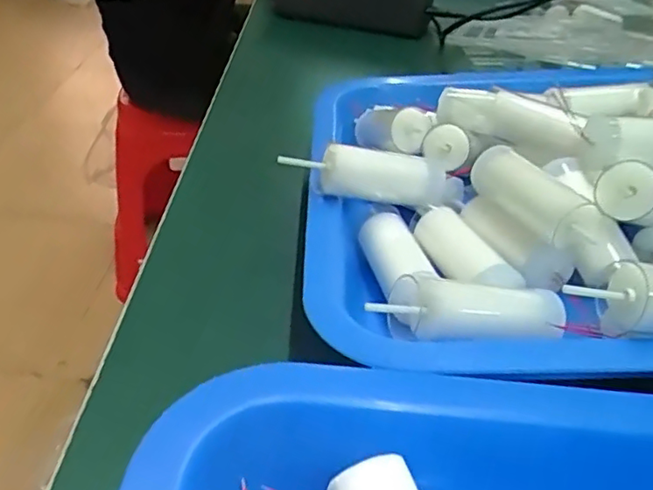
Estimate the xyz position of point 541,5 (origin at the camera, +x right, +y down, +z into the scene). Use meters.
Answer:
(0.182, -0.203, 0.519)

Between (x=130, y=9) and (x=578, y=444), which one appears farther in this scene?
(x=130, y=9)

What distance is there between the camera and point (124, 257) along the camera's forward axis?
127.5 cm

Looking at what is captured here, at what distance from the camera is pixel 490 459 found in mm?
159

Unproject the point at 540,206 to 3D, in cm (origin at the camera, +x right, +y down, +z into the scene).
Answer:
(7.8, -1.4, 22.4)

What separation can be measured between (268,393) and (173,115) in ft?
3.146

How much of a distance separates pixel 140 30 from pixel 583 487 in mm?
984

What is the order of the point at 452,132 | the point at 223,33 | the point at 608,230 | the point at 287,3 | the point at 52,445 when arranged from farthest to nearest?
the point at 52,445 > the point at 223,33 > the point at 287,3 > the point at 452,132 > the point at 608,230

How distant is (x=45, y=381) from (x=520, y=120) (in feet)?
3.643

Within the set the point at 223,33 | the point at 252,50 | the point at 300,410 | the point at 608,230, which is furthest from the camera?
the point at 223,33

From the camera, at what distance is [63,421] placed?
1.136 metres

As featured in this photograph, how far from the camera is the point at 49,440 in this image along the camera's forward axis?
1.126 metres

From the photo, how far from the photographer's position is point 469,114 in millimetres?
279

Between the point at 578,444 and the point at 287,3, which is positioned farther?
the point at 287,3

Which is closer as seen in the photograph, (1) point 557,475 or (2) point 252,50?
(1) point 557,475

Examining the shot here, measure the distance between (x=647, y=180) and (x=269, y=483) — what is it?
157mm

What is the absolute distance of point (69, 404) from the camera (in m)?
1.137

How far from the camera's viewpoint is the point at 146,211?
1.213 metres

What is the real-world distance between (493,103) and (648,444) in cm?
16.2

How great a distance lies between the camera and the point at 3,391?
3.823 ft

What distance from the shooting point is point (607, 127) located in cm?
23.2

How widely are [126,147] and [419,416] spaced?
3.653ft

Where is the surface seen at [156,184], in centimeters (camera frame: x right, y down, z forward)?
(-32.5, -11.6, 117.0)
